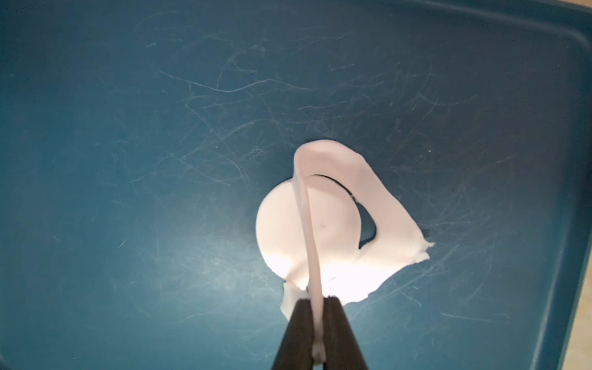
The blue board located at <118, 117> — depth?
The blue board located at <118, 117> appears at a camera distance of 14.8 cm.
Guess how far the round dumpling wrapper located at <282, 226> is from the lens.
From the viewpoint of this photo, the round dumpling wrapper located at <282, 226> is 14.5 cm away.
How far is the dough located at <386, 211> from where the picture was taken?
The camera is separated from the dough located at <386, 211> by 14.4 cm.
For this image, determine the depth of point <528, 158>.
From the lens, point <528, 158> is about 14.1 cm away.
How far off is point <551, 101> from whoever took this picture?
Measured from the camera, point <551, 101> is 13.7 cm away.
Estimate, in the real 3D scene, the distance from the blue board located at <118, 117> to the dough located at <386, 211>.
The vector from the blue board located at <118, 117> to the dough located at <386, 211> has a length of 16.7 cm.
